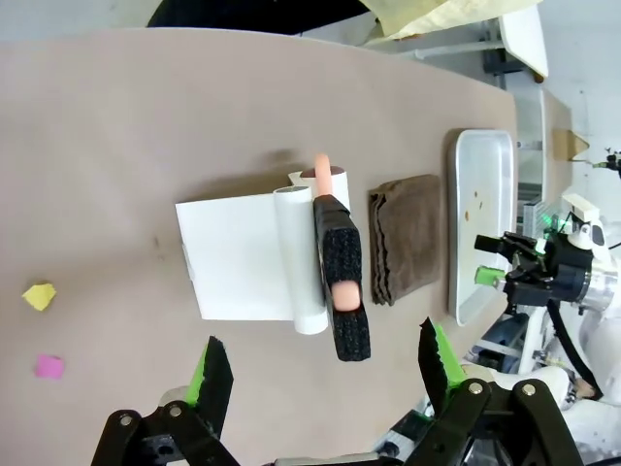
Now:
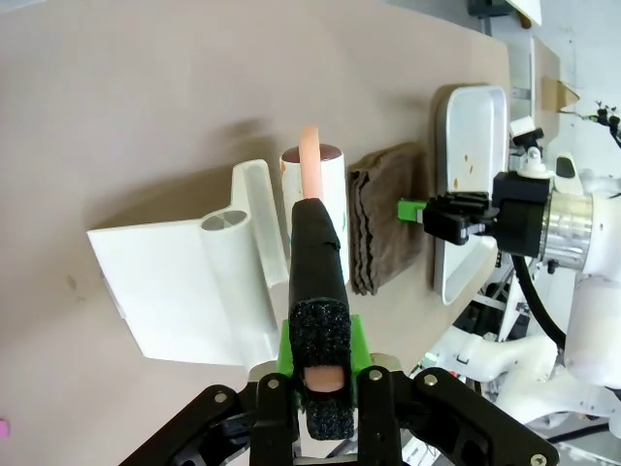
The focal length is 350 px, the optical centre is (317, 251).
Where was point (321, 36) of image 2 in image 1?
[353, 82]
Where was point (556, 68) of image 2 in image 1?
[567, 118]
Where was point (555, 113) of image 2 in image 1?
[567, 161]
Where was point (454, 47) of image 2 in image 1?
[462, 95]
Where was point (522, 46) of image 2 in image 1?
[533, 99]
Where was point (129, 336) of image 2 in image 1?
[193, 298]
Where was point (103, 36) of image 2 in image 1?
[200, 62]
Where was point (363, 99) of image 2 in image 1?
[385, 134]
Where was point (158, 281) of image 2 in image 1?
[230, 244]
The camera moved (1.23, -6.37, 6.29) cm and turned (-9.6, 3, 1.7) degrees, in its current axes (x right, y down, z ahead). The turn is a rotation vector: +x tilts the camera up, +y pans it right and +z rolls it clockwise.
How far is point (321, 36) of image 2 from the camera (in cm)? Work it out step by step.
In image 1: (353, 82)
Lens distortion: too large to triangulate
Depth by eye ≈ 27.0 cm
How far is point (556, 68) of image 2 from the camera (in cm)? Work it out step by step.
In image 1: (567, 118)
Lens distortion: too large to triangulate
Depth by eye ≈ 187.1 cm
